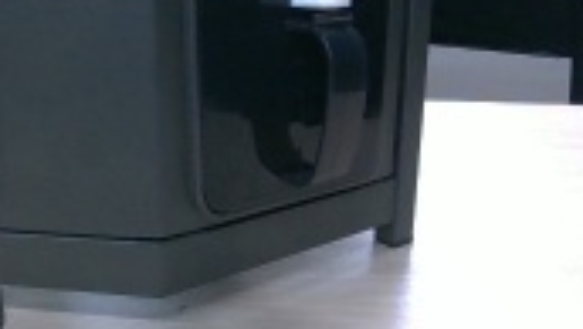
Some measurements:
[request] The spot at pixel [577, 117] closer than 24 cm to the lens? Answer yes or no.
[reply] no
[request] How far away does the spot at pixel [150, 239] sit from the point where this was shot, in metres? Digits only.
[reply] 0.217
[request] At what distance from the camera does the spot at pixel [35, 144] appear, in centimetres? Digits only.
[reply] 21.4
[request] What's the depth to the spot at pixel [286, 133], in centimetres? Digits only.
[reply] 23.2
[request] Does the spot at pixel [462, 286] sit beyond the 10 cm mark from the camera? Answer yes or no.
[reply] yes
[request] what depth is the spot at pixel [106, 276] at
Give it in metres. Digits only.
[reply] 0.221
